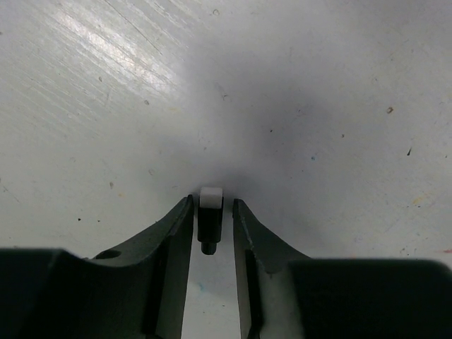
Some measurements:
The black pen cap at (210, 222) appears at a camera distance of 14.5 centimetres.
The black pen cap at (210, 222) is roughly 1.3 centimetres across.
